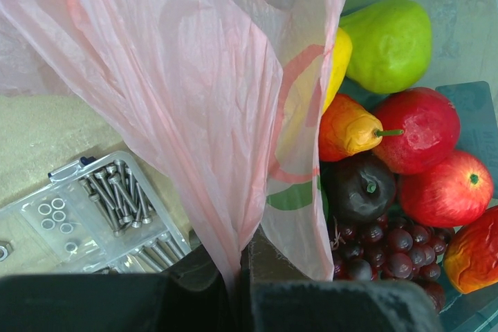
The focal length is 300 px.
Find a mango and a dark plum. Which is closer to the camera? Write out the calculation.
Mango: at (491, 245), depth ~ 27.5 cm
Dark plum: at (360, 187), depth ~ 24.5 cm
Comparison: 24.5 < 27.5
Closer: dark plum
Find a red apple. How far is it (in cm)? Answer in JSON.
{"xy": [446, 191], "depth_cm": 25.8}
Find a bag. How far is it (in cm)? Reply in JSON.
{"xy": [190, 104], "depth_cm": 11.4}
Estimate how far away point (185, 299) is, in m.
0.042
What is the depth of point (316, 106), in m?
0.146
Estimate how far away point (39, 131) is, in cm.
21.3
